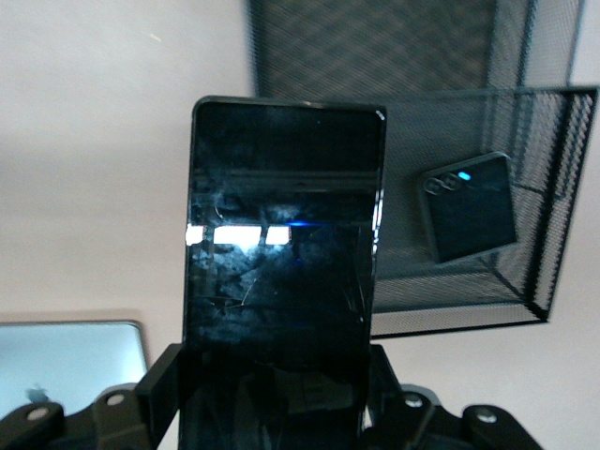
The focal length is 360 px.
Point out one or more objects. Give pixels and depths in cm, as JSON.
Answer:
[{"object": "long black phone", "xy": [282, 272], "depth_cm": 13.1}, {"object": "small black phone", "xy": [471, 208], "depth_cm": 32.9}]

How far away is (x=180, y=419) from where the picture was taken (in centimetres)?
13.8

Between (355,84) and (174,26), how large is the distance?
19.5 centimetres

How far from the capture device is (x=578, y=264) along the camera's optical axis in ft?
1.567

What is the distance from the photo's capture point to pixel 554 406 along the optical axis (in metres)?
0.559

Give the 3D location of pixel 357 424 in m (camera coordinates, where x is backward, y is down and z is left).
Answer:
(-0.131, 0.072, -0.020)

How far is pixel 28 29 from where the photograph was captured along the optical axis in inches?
14.13

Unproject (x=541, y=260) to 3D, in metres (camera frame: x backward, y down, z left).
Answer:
(-0.332, 0.031, -0.221)

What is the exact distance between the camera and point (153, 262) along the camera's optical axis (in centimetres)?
45.0

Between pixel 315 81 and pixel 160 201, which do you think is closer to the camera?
pixel 315 81

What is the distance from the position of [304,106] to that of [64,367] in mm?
546

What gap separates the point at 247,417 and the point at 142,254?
36.1 centimetres

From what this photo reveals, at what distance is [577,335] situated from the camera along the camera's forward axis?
1.692 ft

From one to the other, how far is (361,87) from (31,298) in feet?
1.581

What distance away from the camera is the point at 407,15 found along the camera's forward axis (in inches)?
14.52

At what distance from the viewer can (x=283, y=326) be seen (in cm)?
13.2

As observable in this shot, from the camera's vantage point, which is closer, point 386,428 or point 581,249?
point 386,428

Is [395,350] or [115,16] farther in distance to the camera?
[395,350]
